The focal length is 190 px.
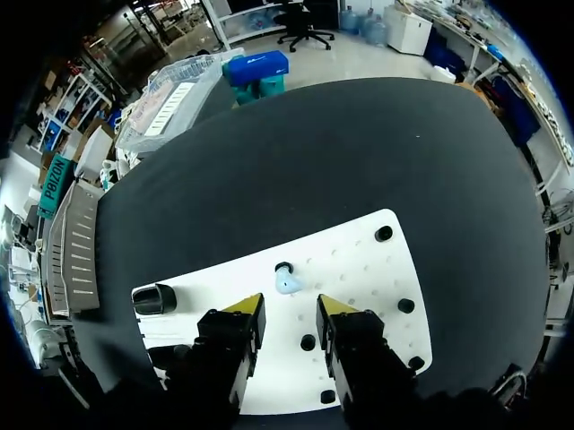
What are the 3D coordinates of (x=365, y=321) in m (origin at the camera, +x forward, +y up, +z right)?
(0.075, -0.045, 0.035)

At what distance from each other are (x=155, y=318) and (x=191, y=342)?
5.4cm

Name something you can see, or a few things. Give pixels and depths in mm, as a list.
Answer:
- black case (154, 299): 127 mm
- white board (359, 270): 135 mm
- pale earbud (287, 284): 110 mm

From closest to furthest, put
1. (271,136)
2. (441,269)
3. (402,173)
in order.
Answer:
(441,269) → (402,173) → (271,136)

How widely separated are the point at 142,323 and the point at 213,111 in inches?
21.95

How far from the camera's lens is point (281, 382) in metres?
0.12

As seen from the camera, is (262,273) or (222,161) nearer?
(262,273)

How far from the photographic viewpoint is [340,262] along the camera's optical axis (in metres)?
0.14

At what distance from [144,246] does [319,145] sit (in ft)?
0.76

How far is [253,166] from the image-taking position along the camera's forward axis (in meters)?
0.18

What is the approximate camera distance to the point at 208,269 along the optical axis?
153mm

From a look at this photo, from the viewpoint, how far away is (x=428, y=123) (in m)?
0.16

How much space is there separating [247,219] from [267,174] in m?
0.05

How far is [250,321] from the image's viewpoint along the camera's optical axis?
7.5 centimetres

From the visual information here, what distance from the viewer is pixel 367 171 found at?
16.0 centimetres

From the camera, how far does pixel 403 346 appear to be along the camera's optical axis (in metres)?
0.11

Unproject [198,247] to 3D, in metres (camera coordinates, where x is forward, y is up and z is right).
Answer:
(0.167, -0.022, -0.089)

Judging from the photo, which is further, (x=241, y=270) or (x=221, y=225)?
(x=221, y=225)
